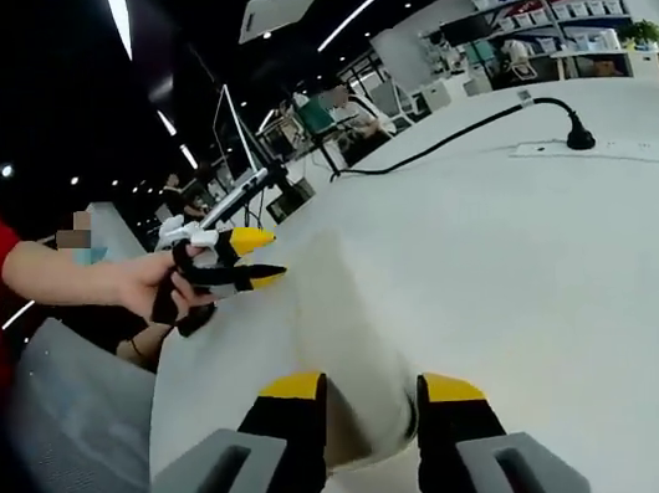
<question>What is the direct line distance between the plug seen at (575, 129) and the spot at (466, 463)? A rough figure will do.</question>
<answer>0.33 m.</answer>
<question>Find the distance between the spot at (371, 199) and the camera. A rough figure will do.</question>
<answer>0.39 m.</answer>
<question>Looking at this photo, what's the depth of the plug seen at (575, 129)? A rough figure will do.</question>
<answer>0.17 m.</answer>
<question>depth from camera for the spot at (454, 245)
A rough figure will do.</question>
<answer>0.20 m.</answer>
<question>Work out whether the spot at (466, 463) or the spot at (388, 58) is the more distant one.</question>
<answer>The spot at (388, 58).</answer>
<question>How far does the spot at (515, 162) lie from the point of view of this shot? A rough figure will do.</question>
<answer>0.24 m.</answer>
